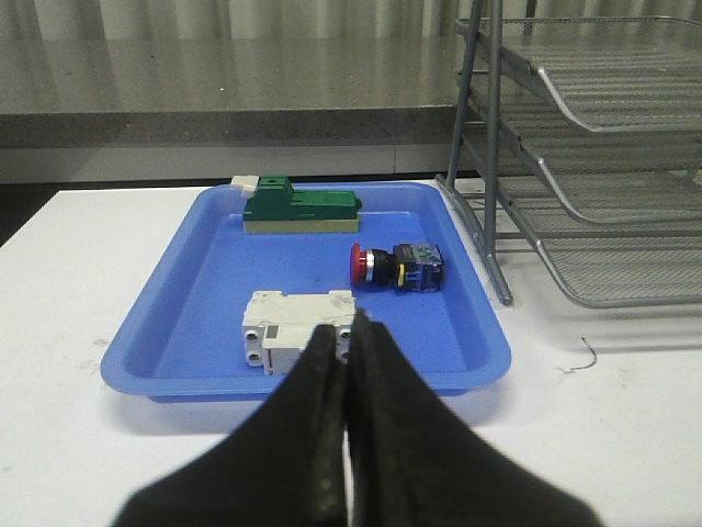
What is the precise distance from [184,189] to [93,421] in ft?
1.233

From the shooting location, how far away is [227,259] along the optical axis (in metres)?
0.509

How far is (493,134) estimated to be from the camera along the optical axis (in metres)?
0.458

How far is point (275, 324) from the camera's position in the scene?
0.359 m

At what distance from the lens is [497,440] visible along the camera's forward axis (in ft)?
1.055

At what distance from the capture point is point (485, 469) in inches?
2.60

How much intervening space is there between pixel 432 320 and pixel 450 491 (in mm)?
368

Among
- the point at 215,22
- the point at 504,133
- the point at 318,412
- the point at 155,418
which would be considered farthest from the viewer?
the point at 215,22

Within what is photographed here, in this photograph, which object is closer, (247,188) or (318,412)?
(318,412)

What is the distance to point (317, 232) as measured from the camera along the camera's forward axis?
1.820 feet

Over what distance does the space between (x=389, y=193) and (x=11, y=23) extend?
1056mm

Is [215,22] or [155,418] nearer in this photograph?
[155,418]

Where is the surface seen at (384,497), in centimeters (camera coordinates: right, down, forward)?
(0.4, 3.2, 6.7)

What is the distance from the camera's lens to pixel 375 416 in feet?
0.262

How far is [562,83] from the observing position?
0.469 metres

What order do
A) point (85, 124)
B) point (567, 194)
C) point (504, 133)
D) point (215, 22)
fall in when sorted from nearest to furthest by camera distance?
point (567, 194), point (504, 133), point (85, 124), point (215, 22)

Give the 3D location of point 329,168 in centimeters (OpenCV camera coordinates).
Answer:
(-2.8, -9.0, 68.7)

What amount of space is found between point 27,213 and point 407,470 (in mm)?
756

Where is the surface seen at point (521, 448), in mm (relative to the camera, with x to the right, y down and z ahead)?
(99, 122, 317)

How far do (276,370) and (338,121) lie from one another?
15.18 inches

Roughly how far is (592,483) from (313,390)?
0.886 ft

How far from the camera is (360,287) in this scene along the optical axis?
46.4cm
